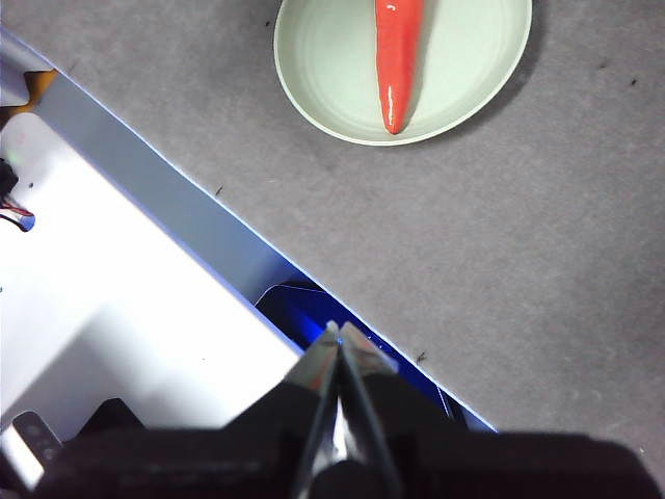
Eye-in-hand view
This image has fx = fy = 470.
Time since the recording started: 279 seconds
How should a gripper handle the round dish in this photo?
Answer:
It should hold the dish by the rim and keep it level so that nothing slides off.
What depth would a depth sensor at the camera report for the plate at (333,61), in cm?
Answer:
39.7 cm
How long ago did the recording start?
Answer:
The recording started 279 seconds ago.
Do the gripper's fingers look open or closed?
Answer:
The gripper looks closed, with its finger tips together.
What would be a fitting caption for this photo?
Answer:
A red chili pepper rests on a pale green dish on a grey surface.
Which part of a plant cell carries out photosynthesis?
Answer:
Photosynthesis takes place in the chloroplasts.
